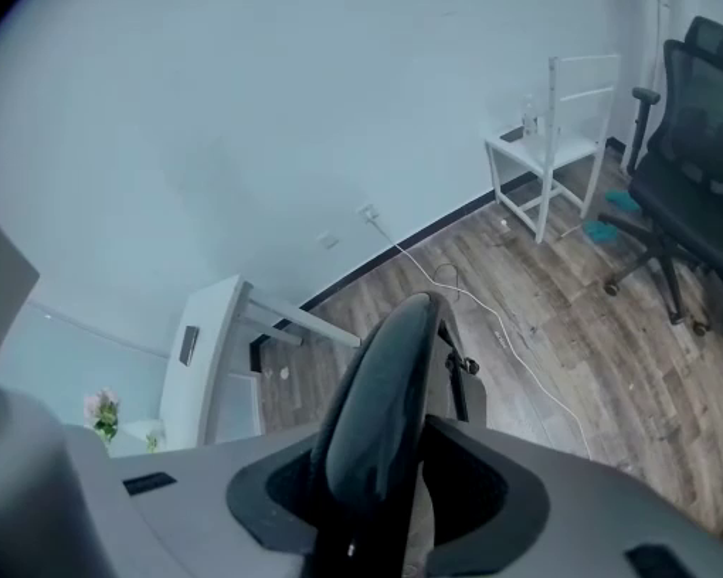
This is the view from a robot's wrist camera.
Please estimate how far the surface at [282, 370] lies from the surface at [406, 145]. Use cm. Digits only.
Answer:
157.8
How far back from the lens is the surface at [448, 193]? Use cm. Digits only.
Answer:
107.7
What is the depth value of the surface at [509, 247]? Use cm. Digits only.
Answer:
97.2
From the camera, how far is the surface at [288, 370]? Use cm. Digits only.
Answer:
144.3
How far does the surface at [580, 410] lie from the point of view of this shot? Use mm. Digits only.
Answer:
500
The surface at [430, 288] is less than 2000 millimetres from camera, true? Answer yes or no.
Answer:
Yes.
